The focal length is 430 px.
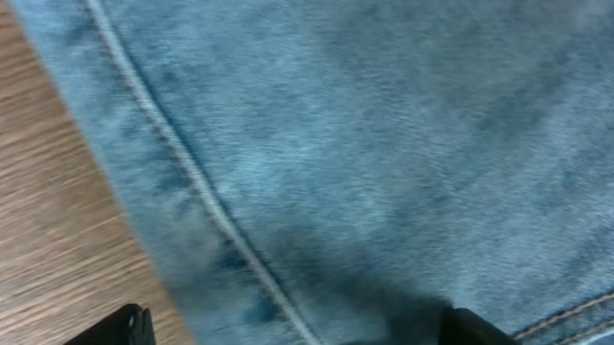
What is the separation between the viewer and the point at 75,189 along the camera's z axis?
131mm

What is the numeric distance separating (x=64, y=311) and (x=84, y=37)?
8.3 cm

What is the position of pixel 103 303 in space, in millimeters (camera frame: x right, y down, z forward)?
(-65, 42, 136)

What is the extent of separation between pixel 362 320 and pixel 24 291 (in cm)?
10.1

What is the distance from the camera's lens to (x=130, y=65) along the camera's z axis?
0.369 ft

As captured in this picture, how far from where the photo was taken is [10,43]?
122 mm

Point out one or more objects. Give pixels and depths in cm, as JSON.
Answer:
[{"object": "jeans", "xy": [409, 116], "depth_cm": 12.3}]

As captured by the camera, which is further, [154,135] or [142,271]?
[142,271]

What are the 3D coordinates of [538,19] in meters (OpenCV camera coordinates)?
(0.068, -0.045, 0.128)

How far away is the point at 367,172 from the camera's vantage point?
0.396ft

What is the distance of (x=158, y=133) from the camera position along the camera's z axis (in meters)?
0.11

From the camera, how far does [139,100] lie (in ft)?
0.37

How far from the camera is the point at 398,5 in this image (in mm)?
122

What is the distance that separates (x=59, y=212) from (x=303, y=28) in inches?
3.60

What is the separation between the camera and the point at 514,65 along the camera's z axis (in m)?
0.13

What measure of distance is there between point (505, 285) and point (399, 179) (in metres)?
0.04

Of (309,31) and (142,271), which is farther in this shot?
(142,271)
